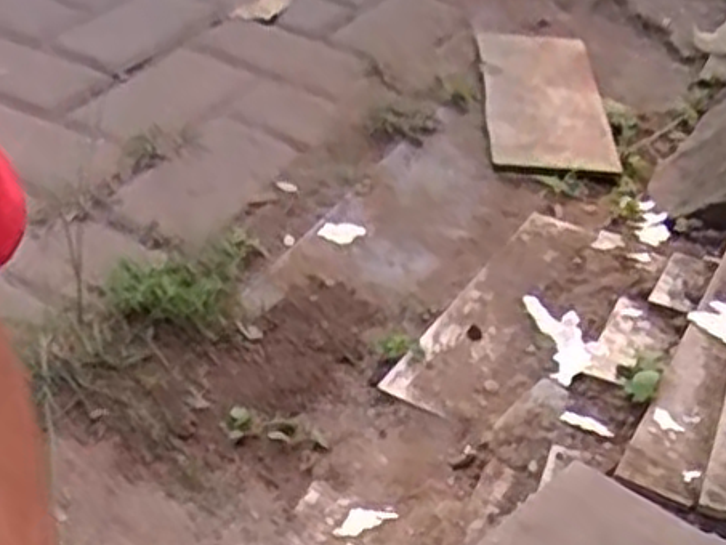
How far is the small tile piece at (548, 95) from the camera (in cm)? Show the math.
Edges: (475, 35), (621, 172)
Physical size: about 21.9 cm
Size in the image = sqrt((621 - 475)^2 + (172 - 35)^2) = 200 px
Focal length: about 1050 px
Distance = focal length * physical size / size in the image = 1050 * 21.9 / 200 = 115.0 cm
